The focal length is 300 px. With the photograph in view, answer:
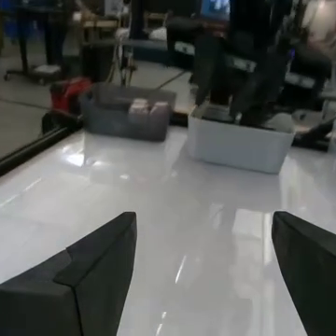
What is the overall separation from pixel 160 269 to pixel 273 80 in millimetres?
239

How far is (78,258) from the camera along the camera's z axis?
0.070 metres

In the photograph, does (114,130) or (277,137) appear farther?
(114,130)

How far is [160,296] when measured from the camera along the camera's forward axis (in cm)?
29.7

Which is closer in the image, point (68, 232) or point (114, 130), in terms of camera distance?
point (68, 232)

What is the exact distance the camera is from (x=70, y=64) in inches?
165.28

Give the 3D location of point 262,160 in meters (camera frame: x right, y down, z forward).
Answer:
(0.168, -0.014, 0.538)

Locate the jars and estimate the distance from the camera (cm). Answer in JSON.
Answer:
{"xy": [141, 107], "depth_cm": 63.5}

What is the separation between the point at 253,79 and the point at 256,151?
23.0 centimetres

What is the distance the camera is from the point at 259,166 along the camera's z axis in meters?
0.545

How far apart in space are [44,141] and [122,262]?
541 millimetres

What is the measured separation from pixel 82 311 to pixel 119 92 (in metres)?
0.724

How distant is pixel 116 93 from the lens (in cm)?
74.4

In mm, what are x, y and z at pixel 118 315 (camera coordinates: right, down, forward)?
(-14, 42, 85)

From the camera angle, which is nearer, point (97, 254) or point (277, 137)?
point (97, 254)

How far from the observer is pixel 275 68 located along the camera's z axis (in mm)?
319

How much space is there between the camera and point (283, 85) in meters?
0.337

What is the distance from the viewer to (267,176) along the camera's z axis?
0.543m
